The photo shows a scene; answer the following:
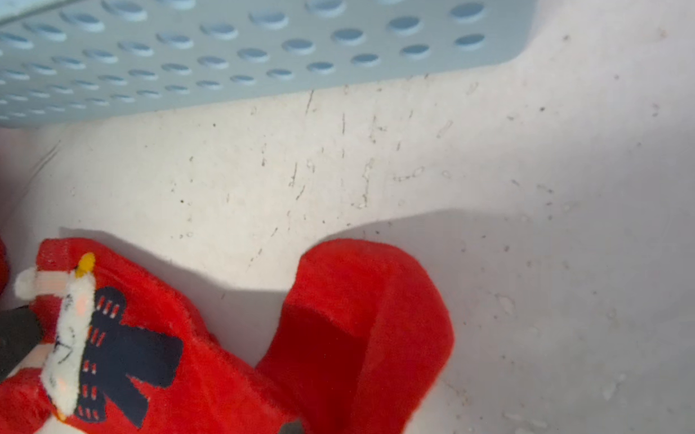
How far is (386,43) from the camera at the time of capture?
0.350 feet

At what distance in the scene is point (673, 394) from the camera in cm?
10.4

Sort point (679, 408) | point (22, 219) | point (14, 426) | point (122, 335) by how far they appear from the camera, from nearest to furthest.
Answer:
point (679, 408) < point (122, 335) < point (14, 426) < point (22, 219)

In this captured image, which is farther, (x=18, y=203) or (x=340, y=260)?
(x=18, y=203)

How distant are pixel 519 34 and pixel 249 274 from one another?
0.119 m

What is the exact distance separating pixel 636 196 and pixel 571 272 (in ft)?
0.085

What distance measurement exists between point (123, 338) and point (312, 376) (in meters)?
0.091

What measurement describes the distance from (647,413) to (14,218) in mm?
297

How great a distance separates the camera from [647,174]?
0.362ft

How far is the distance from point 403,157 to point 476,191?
27 mm

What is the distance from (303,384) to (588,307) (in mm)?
90

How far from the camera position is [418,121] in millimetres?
133

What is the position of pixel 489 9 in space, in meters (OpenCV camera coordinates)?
(0.033, -0.046, 0.093)

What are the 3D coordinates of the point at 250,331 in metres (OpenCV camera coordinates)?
(-0.039, 0.043, 0.149)

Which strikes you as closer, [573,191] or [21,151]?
[573,191]

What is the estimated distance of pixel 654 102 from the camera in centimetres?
11.1

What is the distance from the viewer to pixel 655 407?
105 millimetres

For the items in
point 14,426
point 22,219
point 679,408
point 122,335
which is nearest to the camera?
point 679,408

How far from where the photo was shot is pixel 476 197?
125 millimetres

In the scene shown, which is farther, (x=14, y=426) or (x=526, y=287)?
(x=14, y=426)

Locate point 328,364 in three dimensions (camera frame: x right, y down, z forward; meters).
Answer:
(-0.007, 0.047, 0.127)

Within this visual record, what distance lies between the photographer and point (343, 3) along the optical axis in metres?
0.089

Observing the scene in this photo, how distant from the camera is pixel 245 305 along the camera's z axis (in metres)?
0.151
